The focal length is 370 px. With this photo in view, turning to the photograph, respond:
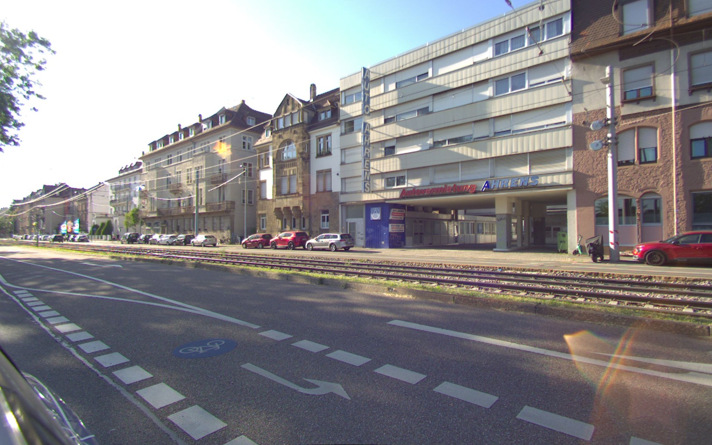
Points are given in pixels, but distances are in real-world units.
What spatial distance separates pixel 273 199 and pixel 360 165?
12.1 metres

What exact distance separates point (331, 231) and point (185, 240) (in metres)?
23.0

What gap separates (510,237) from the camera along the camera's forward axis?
89.8 feet

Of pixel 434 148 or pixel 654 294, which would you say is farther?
pixel 434 148

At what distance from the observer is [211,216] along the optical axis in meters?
52.4

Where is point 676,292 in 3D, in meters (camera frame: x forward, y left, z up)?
(8.90, -7.85, -1.67)

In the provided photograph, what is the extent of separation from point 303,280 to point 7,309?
5.92 m

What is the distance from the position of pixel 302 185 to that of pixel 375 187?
883 cm

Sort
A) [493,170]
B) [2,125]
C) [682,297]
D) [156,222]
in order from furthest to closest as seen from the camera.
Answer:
[156,222] > [2,125] > [493,170] > [682,297]

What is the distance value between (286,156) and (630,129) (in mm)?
29989

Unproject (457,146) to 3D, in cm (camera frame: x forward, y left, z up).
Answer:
(2760, -801, 540)

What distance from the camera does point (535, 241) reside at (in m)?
34.1

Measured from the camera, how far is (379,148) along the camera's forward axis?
32604 mm

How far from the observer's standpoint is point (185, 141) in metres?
58.4

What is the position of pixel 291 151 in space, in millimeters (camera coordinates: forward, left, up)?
(39727, 6352, 7236)

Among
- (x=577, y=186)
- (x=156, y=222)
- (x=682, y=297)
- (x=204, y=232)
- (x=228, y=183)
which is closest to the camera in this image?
(x=682, y=297)

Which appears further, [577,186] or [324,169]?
[324,169]

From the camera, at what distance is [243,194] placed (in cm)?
5095

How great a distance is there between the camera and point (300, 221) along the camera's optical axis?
3957 centimetres

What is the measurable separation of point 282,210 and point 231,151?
15.1 m

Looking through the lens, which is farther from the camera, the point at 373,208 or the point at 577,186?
the point at 373,208

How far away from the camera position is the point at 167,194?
205 ft

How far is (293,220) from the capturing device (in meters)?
41.0
